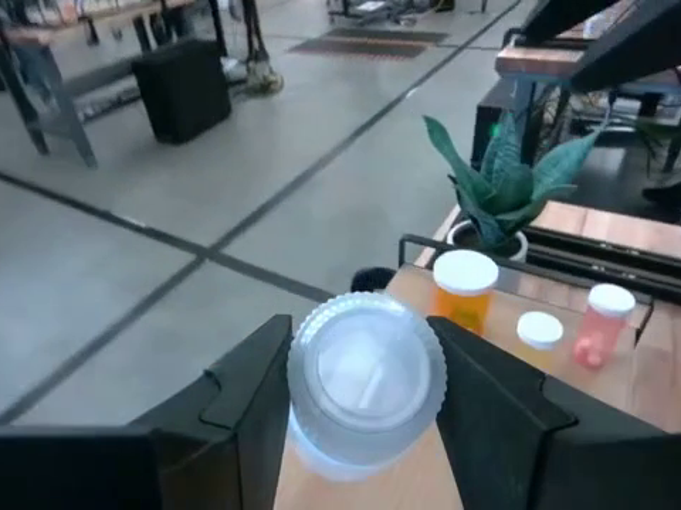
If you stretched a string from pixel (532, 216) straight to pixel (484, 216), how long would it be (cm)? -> 5.1cm
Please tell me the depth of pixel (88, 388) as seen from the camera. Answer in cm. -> 157.5cm
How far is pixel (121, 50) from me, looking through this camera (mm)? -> 3201mm
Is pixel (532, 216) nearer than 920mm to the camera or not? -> yes
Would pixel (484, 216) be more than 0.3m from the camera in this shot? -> yes
